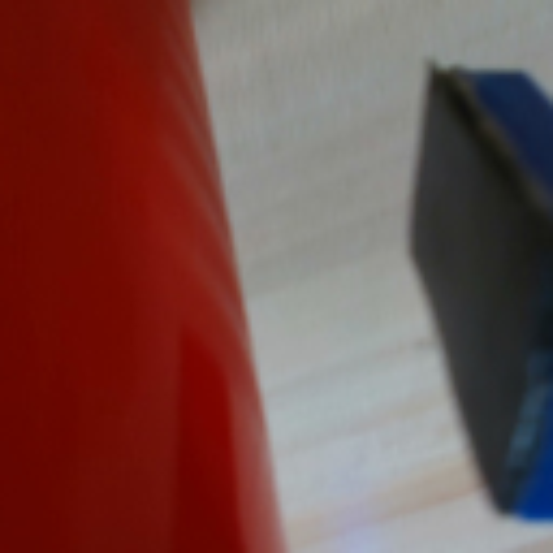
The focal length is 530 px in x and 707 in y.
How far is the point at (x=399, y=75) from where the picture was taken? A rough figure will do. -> about 118 mm
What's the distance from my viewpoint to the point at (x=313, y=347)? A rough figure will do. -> about 167 mm
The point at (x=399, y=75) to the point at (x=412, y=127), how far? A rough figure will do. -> about 11 mm
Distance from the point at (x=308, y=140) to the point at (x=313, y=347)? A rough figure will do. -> about 59 mm
